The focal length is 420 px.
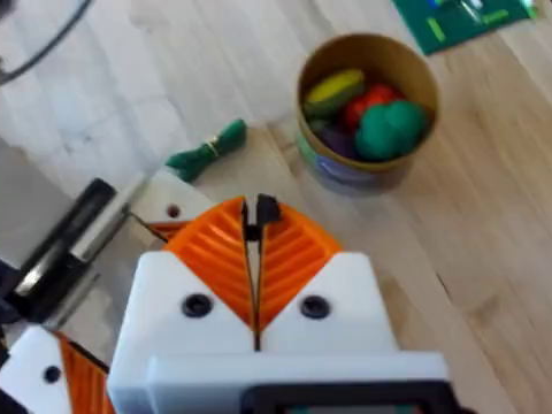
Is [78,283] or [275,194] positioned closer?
[78,283]

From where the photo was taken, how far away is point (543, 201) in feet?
1.700

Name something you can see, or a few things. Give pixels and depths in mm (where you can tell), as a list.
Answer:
- screw (254, 232)
- green ball (390, 128): 411 mm

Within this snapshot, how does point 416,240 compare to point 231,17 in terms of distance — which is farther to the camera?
point 231,17

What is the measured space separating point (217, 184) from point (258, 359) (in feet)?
1.304

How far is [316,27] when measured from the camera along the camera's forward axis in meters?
0.579

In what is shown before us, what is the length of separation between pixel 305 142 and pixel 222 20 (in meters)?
0.251

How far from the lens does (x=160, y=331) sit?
13.1 centimetres

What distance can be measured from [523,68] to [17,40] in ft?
2.197

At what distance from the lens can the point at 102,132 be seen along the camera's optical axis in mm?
508

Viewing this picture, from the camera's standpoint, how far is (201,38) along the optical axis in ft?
1.823

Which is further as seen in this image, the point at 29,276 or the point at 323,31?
the point at 323,31

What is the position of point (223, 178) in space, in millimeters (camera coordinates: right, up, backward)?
(-63, 34, -500)

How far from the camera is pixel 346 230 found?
1.615 feet

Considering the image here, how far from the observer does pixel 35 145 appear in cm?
49.8

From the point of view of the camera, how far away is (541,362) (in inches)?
18.34

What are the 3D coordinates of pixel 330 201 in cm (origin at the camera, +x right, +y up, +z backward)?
(6.3, 0.6, -50.0)

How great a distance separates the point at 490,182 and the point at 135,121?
43.8 cm
